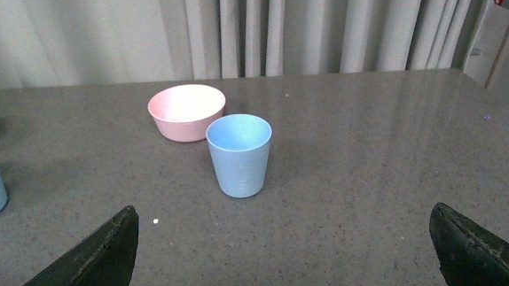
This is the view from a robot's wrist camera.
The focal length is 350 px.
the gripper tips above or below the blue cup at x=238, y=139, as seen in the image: Below.
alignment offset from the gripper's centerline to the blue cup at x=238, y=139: Left by 2.8 cm, then down by 16.1 cm.
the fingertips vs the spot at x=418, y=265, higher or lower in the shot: Higher.
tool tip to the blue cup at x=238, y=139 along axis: 31.2 cm.
